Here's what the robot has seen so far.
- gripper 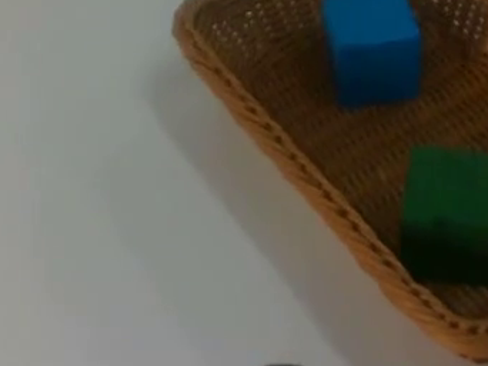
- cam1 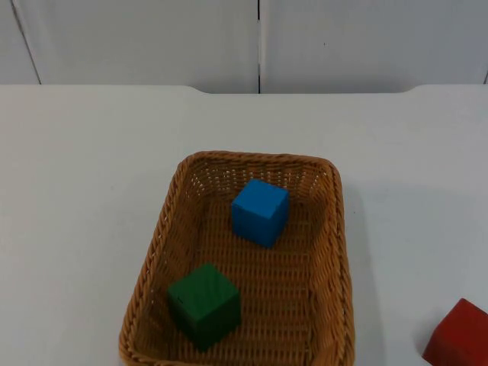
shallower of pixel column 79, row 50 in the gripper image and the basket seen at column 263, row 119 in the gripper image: The basket seen at column 263, row 119 in the gripper image.
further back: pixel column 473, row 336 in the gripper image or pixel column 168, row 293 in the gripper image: Pixel column 168, row 293 in the gripper image.
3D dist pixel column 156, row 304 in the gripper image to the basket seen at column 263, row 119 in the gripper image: 11 cm.
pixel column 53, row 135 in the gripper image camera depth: 56 cm.
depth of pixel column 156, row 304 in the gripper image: 47 cm.
